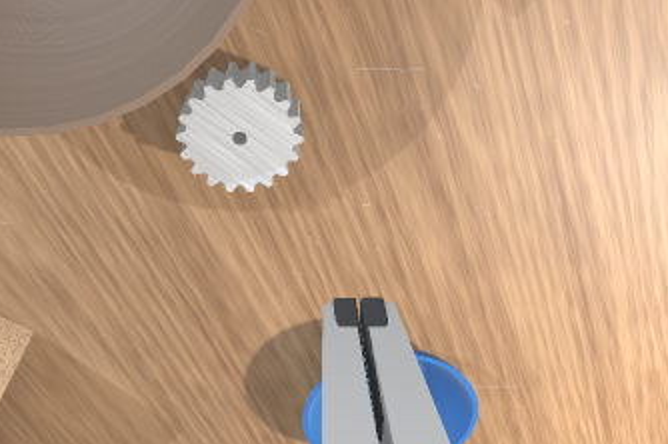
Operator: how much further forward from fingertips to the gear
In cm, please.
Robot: 11.5
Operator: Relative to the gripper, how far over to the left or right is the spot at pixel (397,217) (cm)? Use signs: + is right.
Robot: +3.8
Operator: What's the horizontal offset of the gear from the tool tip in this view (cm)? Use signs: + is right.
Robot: -3.3
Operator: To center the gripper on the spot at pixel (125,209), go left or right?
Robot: left
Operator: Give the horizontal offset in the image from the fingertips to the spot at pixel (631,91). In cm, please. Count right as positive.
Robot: +13.8
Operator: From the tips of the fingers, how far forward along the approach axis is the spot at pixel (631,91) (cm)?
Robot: 14.0
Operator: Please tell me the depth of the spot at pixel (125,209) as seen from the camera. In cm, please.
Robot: 28.6
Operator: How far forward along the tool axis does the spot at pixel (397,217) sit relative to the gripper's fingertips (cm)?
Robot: 13.7
